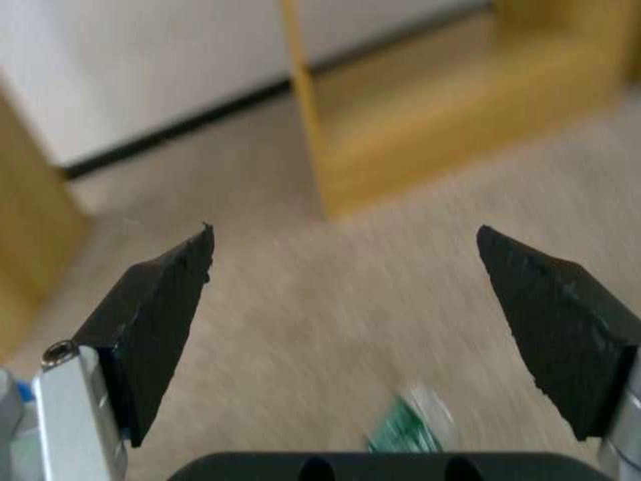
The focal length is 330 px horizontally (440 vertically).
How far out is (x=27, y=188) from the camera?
60.8cm
